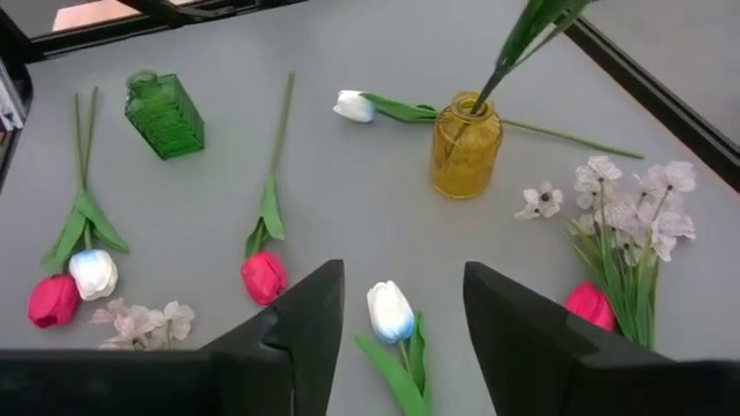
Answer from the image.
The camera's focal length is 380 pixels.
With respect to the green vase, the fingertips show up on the right side of the frame.
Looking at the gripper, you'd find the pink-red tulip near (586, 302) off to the right in this shot.
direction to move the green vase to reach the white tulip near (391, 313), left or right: right
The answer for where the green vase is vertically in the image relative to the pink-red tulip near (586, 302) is up.
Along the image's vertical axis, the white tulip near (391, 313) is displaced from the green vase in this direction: down.
